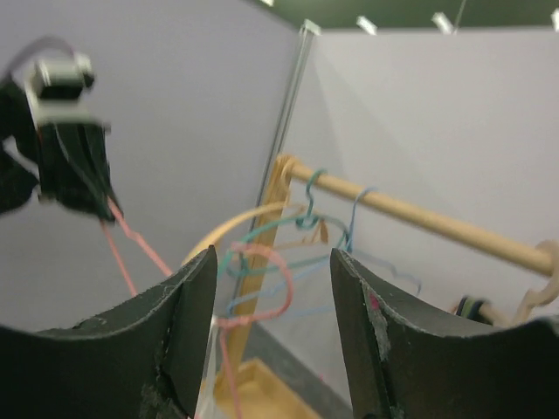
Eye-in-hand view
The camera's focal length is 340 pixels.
Give the depth of the spot at pixel (376, 160) relative to the camera.
About 86.6 cm.
What's the camera depth reading for the spot at pixel (81, 283)?
About 85.5 cm.
How far away does the spot at pixel (469, 175) sit from the point where this was shot?
About 71.4 cm.
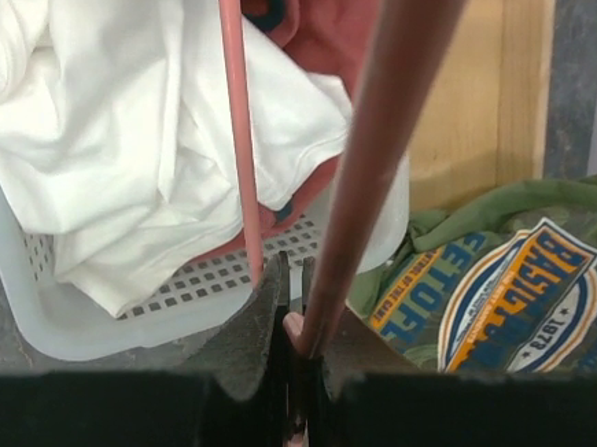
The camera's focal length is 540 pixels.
Give the depth of the spot at pixel (214, 158) relative to the camera.
About 28.8 cm.
What's the camera depth reading for the spot at pixel (91, 61)?
About 24.0 cm.
How far away does the spot at pixel (202, 136) sit from the point where this was shot?
About 28.2 cm.
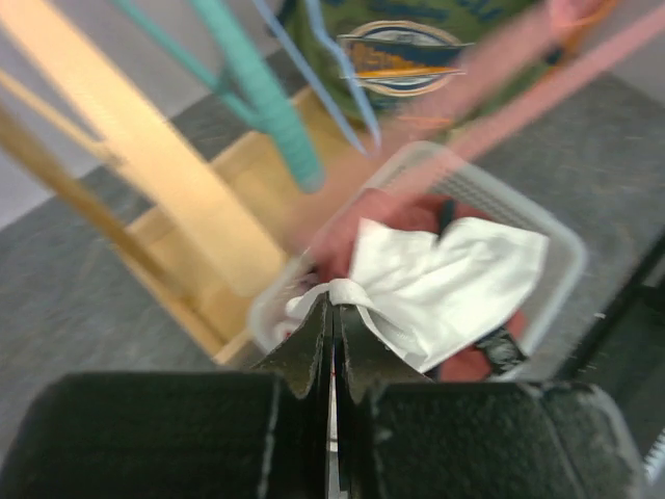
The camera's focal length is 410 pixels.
Give the depth of the spot at pixel (78, 173) relative to the camera.
About 65.3 cm.
What's the camera depth reading for the spot at pixel (306, 213)?
About 61.7 cm.
How far away does the spot at pixel (283, 63) sit from the point where this was shot?
About 75.4 cm.
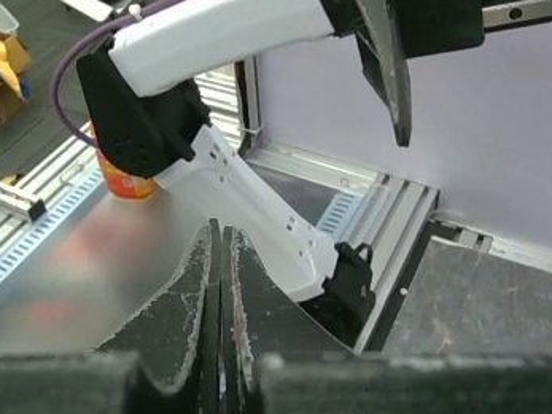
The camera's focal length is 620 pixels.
Give the depth of the spot at pixel (457, 244) relative to the camera.
About 84.8 cm.
What's the camera depth reading for the spot at pixel (460, 223)?
About 90.1 cm.
How far away does the spot at pixel (16, 83) sit from the point where this was shot?
About 229.6 cm.
